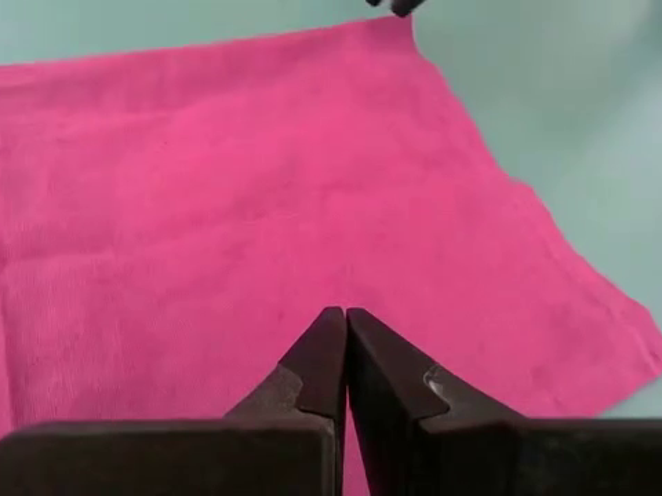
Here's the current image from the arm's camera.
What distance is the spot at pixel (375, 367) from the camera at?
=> 7.7 cm
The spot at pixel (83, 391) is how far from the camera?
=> 14.3 cm
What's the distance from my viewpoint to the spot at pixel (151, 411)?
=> 14.5 cm
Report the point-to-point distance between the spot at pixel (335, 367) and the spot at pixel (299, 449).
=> 3.9 cm
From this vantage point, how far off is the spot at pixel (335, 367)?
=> 7.5 cm
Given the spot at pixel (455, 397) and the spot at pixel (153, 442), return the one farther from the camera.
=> the spot at pixel (455, 397)
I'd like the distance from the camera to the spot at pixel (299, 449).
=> 3.6 cm
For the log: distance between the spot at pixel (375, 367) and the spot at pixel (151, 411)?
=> 10.3 cm
